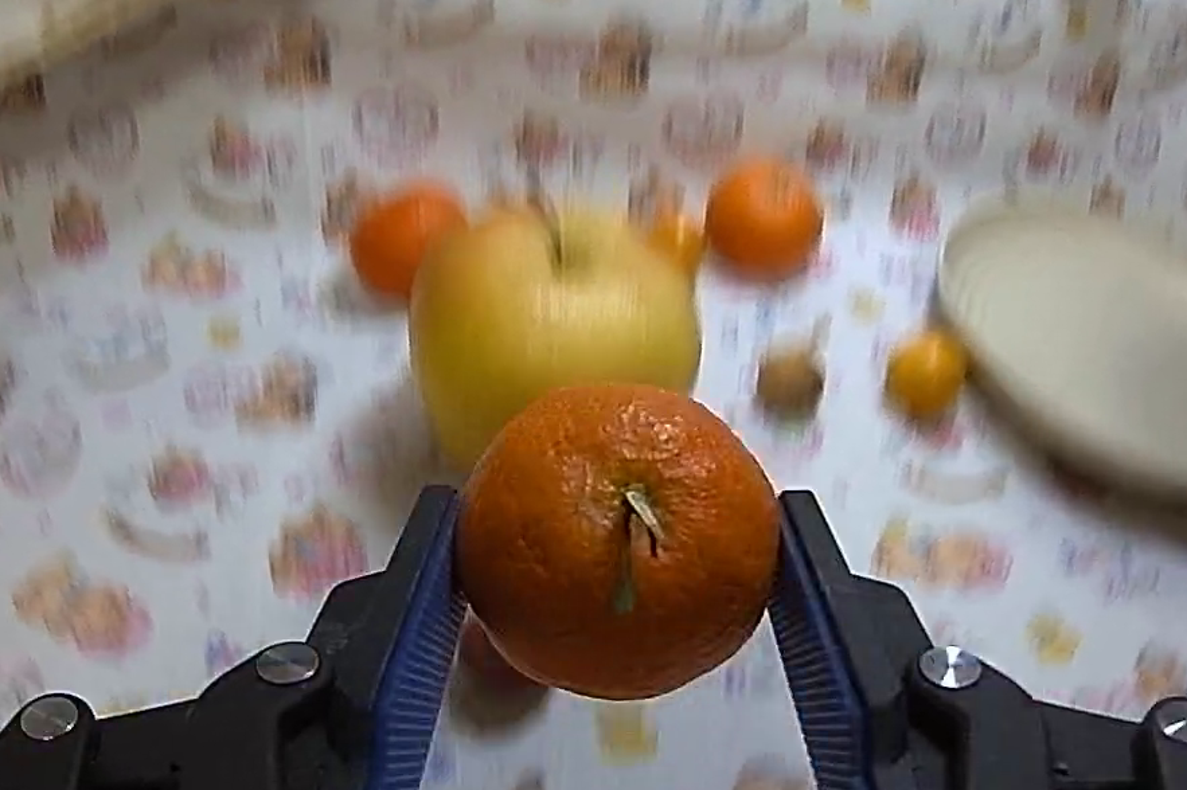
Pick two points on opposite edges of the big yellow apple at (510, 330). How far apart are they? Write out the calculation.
True span: about 8.2 cm
Opposite edges: (411, 365), (682, 271)
Apparent span = sqrt((682 - 411)^2 + (365 - 271)^2) = 287 px
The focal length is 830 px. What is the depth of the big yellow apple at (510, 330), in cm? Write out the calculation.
Depth = focal length * true span / apparent span = 830 * 8.2 / 287 = 23.7 cm
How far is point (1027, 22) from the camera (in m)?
0.352
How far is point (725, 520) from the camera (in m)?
0.102
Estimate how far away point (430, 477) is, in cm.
25.5
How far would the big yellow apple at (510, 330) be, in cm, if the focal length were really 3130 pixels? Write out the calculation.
Depth = focal length * true span / apparent span = 3130 * 8.2 / 287 = 89.4 cm
